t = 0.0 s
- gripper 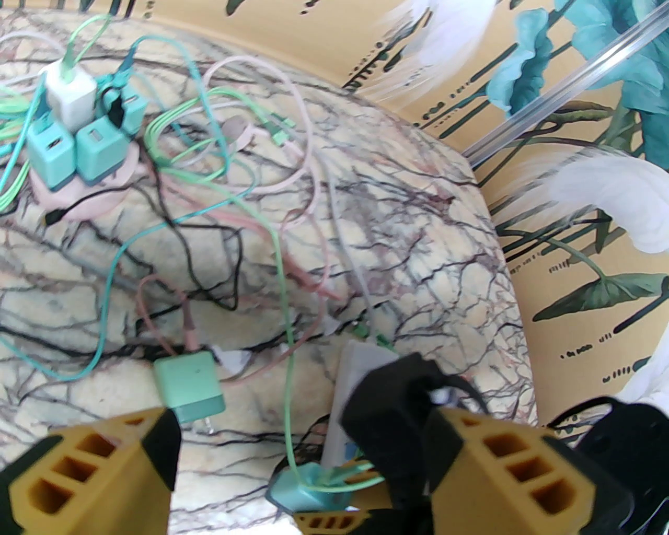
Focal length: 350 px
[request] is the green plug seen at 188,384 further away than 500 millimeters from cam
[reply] no
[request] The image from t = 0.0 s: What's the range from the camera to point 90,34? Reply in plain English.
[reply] Roughly 306 millimeters from the viewpoint.
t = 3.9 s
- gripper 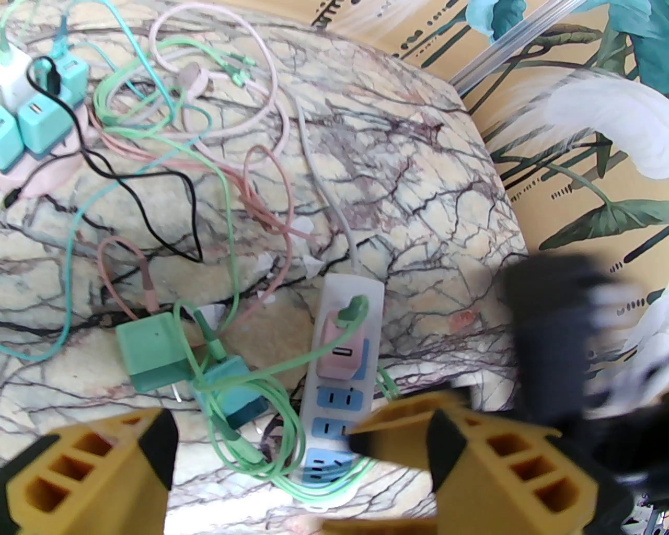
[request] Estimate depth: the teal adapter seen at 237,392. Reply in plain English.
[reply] It's about 212 millimeters away.
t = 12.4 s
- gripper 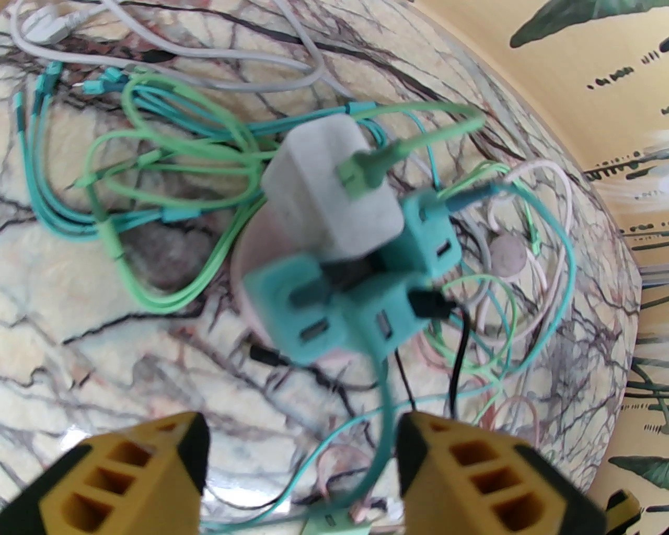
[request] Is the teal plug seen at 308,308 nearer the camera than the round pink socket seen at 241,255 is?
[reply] yes
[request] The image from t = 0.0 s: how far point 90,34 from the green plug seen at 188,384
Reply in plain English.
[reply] Looks like 433 millimeters.
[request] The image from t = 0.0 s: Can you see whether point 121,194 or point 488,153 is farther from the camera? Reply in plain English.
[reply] It would be point 488,153.
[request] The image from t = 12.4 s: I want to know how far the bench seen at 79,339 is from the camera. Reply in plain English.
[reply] That's 162 millimeters.
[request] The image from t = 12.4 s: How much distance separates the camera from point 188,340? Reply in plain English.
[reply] Maybe 184 millimeters.
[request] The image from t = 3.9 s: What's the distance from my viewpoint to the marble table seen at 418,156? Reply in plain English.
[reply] Close to 471 millimeters.
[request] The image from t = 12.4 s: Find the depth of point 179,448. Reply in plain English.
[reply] About 69 millimeters.
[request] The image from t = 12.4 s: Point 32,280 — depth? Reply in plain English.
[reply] Roughly 154 millimeters from the viewpoint.
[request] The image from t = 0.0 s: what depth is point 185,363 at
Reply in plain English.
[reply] About 216 millimeters from the camera.
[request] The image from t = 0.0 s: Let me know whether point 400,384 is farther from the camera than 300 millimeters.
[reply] no
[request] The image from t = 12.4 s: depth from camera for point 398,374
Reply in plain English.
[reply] That's 226 millimeters.
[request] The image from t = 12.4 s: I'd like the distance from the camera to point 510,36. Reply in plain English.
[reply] About 268 millimeters.
